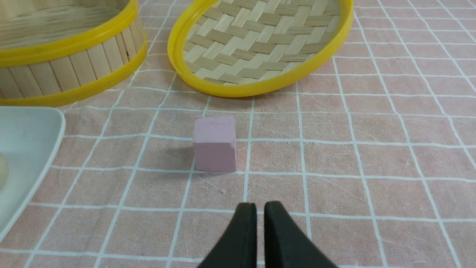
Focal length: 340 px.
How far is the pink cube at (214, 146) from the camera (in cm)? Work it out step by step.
True size ≈ 4.8 cm
Edges: (214, 116), (214, 172)
Apparent size = 172 - 116 = 56 px
Distance from the camera = focal length × true size / apparent size = 340 × 4.8 / 56 = 29.1 cm
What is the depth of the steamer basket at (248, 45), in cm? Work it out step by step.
True size ≈ 20.6 cm
Edges: (167, 48), (338, 48)
Apparent size = 338 - 167 = 171 px
Distance from the camera = focal length × true size / apparent size = 340 × 20.6 / 171 = 41.0 cm
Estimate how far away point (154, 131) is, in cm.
32.9
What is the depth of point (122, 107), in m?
0.36
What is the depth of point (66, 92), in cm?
36.2
